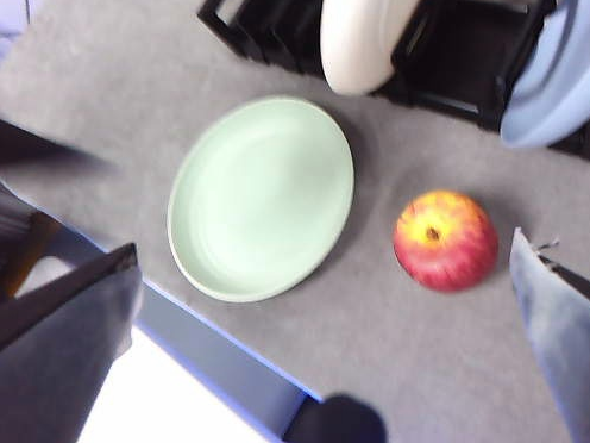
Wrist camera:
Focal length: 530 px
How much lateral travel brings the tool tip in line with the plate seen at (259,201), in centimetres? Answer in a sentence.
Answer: The left-right offset of the plate seen at (259,201) with respect to the end effector is 6.9 centimetres left.
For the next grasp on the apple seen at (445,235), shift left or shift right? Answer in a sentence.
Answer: From the hand's current position, the apple seen at (445,235) is to the right.
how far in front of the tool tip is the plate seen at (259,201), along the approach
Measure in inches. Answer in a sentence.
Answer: In the gripper's forward direction, the gap from the tips to the plate seen at (259,201) measures 14.0 inches.
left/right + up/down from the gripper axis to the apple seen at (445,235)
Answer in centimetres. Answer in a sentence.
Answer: To line the gripper up with the apple seen at (445,235) in its own frame, it should move 7.9 centimetres right and 11.2 centimetres down.
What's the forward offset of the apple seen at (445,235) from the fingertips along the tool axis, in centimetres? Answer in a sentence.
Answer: The forward offset of the apple seen at (445,235) from the gripper's fingertips along the approach axis is 20.9 centimetres.
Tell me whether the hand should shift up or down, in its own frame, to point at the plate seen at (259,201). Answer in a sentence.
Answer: To aim directly at the plate seen at (259,201), the end effector must shift, in its own frame, down.
